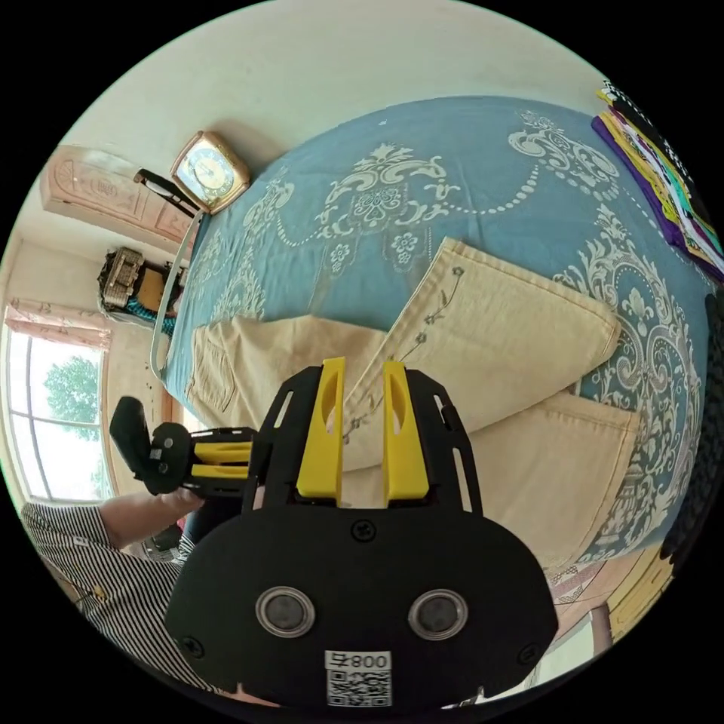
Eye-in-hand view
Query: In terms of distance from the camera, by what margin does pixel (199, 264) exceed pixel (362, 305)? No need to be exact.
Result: by 38 cm
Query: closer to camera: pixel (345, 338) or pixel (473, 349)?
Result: Going with pixel (473, 349).
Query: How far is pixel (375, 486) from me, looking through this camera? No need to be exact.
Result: Close to 23 cm.
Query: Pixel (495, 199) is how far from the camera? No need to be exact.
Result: Around 19 cm.
